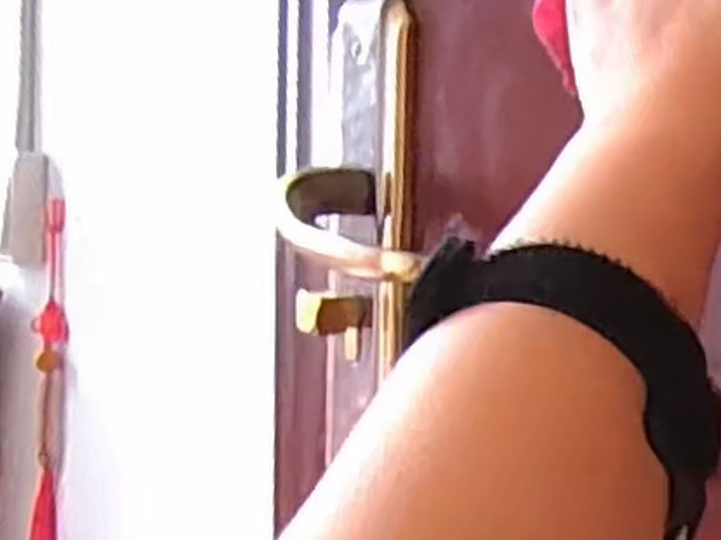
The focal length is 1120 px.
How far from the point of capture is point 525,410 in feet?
0.66

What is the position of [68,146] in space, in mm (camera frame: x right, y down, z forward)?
(-226, -96, 899)

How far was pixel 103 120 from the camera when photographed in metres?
0.92

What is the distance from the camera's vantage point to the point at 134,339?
953mm

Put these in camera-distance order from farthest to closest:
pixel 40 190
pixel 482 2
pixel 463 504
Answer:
pixel 40 190, pixel 482 2, pixel 463 504

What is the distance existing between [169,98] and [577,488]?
825 mm

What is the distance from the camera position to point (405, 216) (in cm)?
44.9

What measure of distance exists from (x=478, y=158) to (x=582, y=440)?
22.0 cm

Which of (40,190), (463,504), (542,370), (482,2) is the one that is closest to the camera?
(463,504)

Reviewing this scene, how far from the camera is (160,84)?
3.174 feet

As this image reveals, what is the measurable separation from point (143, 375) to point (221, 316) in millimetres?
100

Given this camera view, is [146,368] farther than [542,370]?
Yes

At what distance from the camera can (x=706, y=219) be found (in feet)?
0.86

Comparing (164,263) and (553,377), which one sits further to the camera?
(164,263)

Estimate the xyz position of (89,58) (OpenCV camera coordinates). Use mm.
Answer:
(-213, -168, 912)

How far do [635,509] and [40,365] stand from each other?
2.439 feet

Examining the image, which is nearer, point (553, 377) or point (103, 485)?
point (553, 377)

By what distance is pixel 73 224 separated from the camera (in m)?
0.89

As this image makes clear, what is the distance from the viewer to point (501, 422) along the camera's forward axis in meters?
0.20

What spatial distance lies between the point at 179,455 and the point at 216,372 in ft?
0.26

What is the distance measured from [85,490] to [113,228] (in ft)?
0.69

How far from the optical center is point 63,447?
2.947ft

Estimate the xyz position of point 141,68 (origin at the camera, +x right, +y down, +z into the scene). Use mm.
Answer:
(-180, -167, 951)
